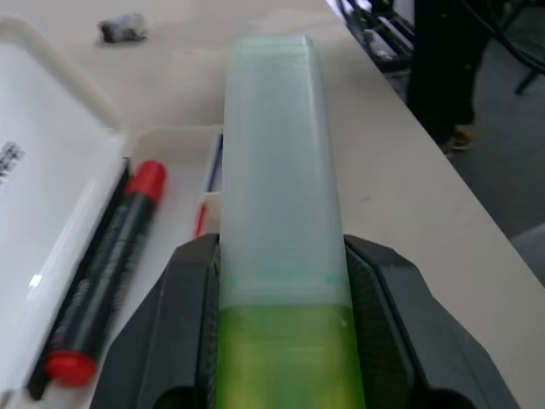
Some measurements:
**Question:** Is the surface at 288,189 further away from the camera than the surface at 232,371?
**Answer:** yes

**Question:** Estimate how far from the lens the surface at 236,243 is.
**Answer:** approximately 0.090 m

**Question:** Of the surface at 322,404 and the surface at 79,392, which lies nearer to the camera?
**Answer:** the surface at 322,404

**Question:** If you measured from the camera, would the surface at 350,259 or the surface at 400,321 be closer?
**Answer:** the surface at 400,321

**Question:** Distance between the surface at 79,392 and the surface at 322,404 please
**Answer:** approximately 0.117 m

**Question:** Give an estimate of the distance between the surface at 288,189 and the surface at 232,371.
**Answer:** approximately 0.039 m

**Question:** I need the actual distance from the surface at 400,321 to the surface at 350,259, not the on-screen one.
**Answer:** approximately 0.023 m

